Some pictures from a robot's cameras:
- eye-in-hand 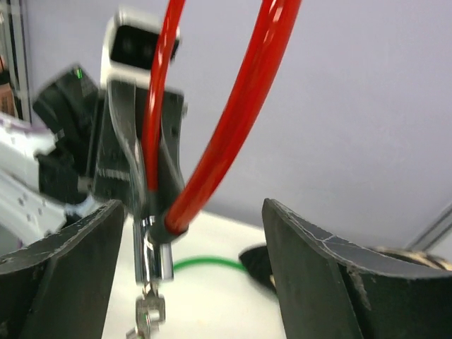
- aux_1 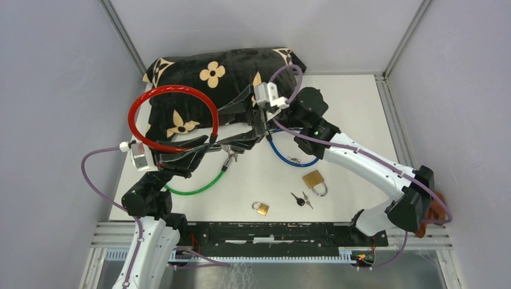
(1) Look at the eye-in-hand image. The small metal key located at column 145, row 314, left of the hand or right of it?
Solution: Left
